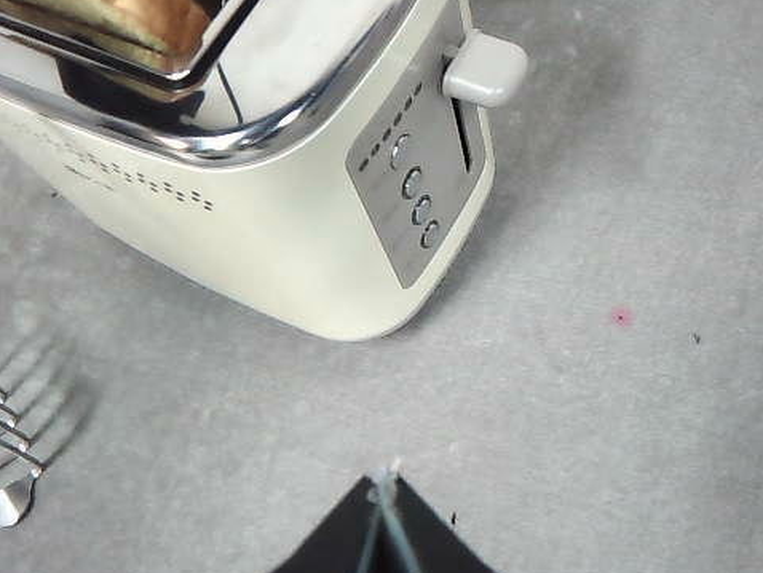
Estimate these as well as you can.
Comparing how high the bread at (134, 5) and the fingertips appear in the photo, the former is higher.
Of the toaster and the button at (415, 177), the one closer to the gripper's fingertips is the toaster.
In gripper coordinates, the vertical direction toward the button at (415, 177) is up.
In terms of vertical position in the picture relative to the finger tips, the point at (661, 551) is further down.
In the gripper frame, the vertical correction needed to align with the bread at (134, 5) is 9.2 centimetres up.
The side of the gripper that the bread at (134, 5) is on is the left.
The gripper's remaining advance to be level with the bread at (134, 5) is 15.1 centimetres.
